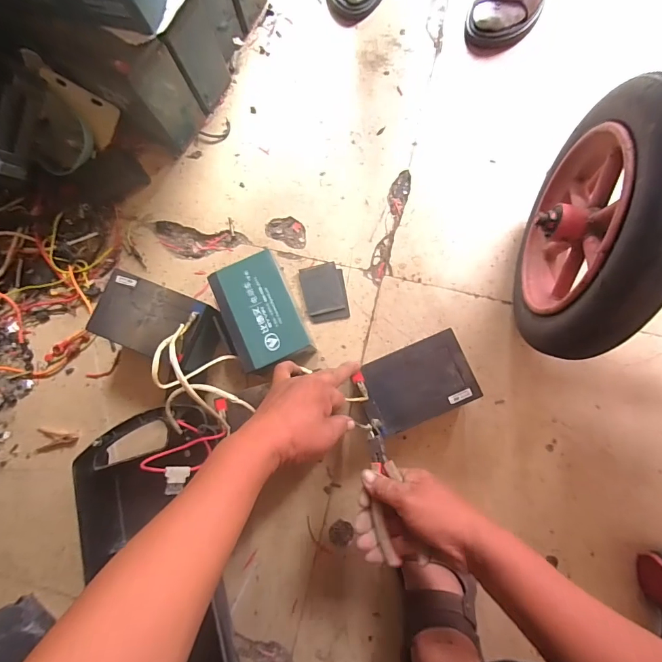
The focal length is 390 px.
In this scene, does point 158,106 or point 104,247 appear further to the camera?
point 104,247

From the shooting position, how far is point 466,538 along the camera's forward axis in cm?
36.9

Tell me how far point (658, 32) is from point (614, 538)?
73.5 cm

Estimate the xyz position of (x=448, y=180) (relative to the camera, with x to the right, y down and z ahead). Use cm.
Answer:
(19.5, -25.0, 65.1)

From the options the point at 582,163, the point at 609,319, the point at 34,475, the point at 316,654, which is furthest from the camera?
the point at 34,475

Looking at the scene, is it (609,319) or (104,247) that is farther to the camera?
(104,247)

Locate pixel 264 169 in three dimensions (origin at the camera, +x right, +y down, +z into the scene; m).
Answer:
(-0.115, -0.277, 0.671)

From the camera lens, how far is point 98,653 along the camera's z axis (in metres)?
0.228

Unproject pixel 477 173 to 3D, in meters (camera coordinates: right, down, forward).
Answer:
(0.241, -0.260, 0.645)

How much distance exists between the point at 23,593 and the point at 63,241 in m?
0.559

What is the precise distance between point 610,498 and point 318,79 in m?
0.814

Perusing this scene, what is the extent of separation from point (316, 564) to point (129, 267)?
561 millimetres

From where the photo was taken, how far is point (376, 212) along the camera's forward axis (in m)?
0.643

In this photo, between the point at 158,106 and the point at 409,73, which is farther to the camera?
the point at 409,73

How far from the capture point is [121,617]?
0.800ft

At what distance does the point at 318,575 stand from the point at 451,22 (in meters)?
0.931

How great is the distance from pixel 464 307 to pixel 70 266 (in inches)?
25.25

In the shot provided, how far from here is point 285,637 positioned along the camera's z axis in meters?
0.575

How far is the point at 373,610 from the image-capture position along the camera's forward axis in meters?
0.570

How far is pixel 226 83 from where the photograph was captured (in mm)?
688

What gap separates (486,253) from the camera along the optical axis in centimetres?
63.0

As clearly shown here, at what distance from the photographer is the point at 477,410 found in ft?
1.927

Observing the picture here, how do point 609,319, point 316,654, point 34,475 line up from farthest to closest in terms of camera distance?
1. point 34,475
2. point 316,654
3. point 609,319
